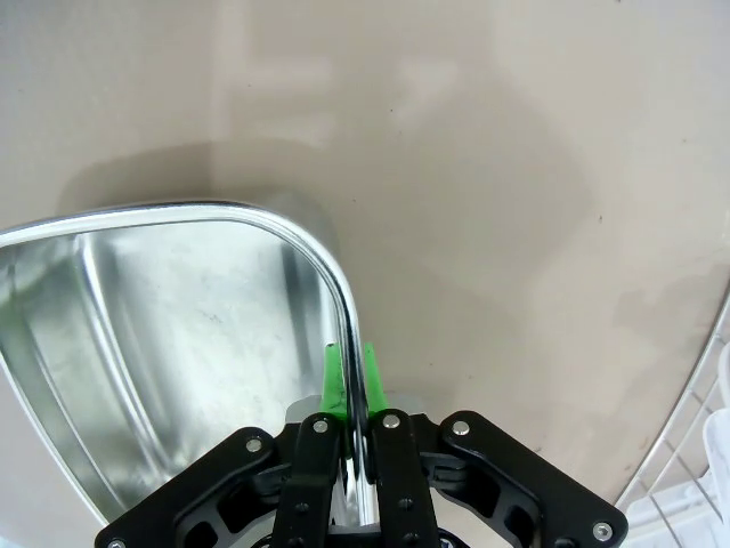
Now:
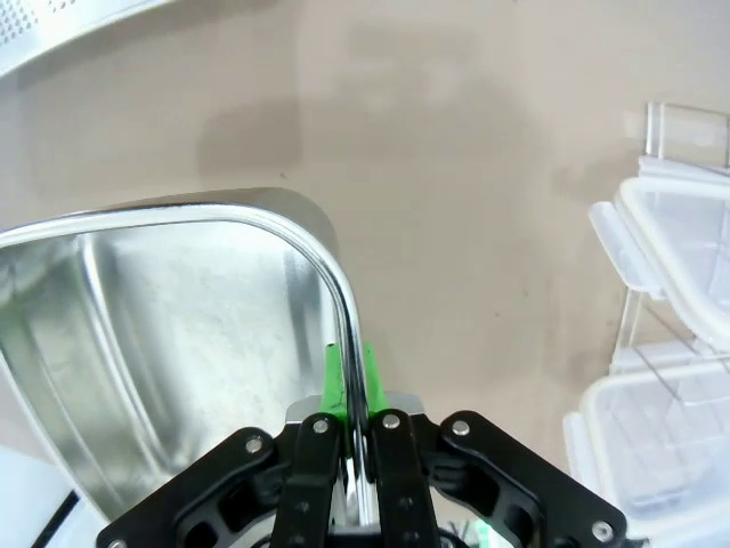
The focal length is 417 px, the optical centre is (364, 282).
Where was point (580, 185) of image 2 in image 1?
[649, 316]
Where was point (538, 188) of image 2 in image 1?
[595, 320]
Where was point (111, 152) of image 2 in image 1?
out of view
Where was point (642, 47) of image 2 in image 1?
out of view
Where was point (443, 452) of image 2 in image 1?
on the gripper
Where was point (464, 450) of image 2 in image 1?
on the gripper
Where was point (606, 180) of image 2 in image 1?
[682, 309]
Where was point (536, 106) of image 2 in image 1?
[624, 193]
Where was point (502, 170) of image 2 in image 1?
[550, 292]
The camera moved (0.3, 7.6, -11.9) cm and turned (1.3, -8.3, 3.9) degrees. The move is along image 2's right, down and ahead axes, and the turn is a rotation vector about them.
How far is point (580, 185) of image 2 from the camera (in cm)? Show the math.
Match in image 1: (649, 316)
Lens distortion: too large to triangulate
Depth by eye ≈ 25.7 cm
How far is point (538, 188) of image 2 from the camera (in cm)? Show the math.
Match in image 1: (595, 320)
Lens distortion: too large to triangulate
Depth by eye ≈ 26.3 cm
